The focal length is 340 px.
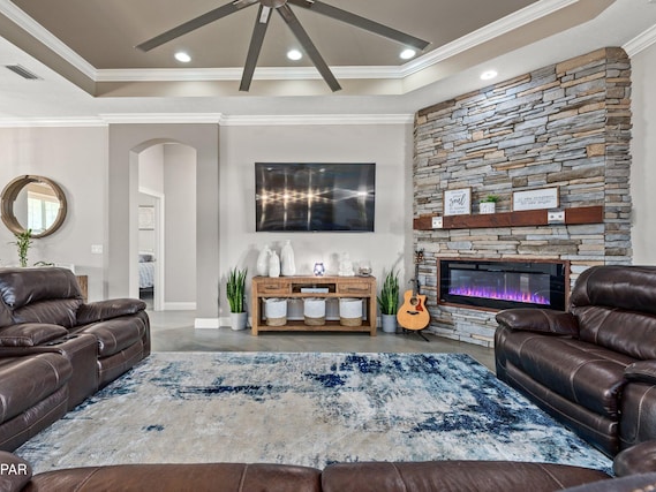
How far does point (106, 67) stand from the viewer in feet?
13.0

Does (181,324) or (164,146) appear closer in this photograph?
(181,324)

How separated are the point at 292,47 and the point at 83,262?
161 inches

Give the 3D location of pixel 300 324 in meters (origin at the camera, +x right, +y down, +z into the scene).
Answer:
(-0.38, 1.07, 4.63)

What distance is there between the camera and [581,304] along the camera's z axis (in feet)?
9.20

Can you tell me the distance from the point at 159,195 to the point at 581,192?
6032 millimetres

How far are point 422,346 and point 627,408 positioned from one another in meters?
2.30

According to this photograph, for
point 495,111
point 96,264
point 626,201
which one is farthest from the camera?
point 96,264

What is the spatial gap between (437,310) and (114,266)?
175 inches

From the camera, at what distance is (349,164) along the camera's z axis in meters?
4.80

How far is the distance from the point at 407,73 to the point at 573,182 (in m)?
2.14

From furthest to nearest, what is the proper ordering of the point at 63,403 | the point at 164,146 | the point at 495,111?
the point at 164,146 > the point at 495,111 > the point at 63,403

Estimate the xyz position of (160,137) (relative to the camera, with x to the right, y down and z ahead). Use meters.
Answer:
(-2.35, -1.52, 4.69)

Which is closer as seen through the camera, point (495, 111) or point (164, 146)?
point (495, 111)

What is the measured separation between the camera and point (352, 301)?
4.46 meters

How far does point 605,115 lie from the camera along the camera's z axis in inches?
131

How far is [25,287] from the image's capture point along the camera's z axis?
2591 millimetres

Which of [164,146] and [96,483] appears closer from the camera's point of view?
[96,483]

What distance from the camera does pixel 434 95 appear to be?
421 cm

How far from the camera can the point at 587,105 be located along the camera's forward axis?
11.2 feet

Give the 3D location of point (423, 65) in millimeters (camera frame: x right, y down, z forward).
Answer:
(1079, -2057, 3943)

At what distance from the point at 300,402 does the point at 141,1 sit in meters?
3.48

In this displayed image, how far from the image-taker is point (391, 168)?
4.90 m
